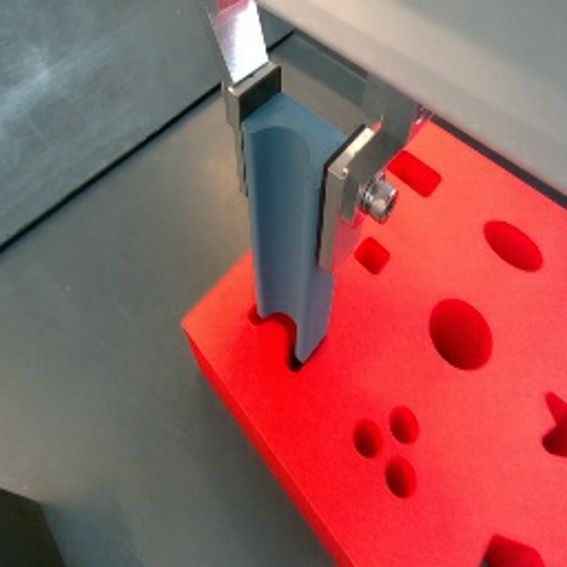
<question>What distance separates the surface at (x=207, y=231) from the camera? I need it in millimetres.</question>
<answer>approx. 300 millimetres</answer>
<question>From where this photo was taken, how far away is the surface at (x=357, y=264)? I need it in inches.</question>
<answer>approx. 8.7 inches</answer>
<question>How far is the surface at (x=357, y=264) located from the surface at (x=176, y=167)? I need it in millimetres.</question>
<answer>approx. 203 millimetres</answer>
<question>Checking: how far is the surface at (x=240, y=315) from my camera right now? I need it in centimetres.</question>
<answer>approx. 20.7 centimetres</answer>
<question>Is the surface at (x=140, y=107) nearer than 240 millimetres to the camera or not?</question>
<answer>no</answer>
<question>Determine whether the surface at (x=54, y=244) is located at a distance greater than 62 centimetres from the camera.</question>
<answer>no</answer>
